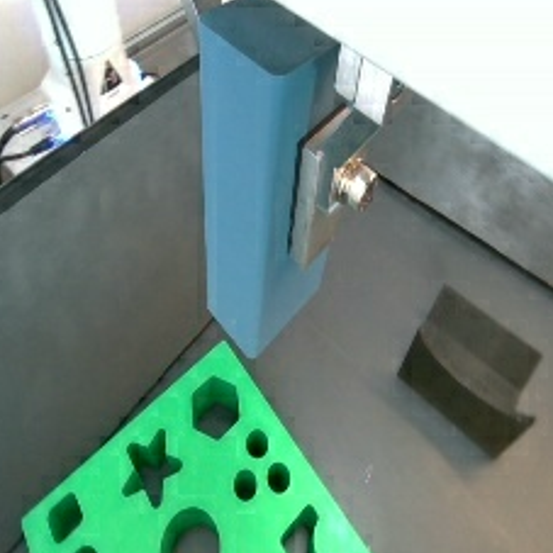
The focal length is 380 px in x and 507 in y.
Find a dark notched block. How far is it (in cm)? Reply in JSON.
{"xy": [461, 361], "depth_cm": 46.1}
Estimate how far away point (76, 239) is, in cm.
40.6
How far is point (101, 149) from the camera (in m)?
0.421
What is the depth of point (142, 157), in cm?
44.6
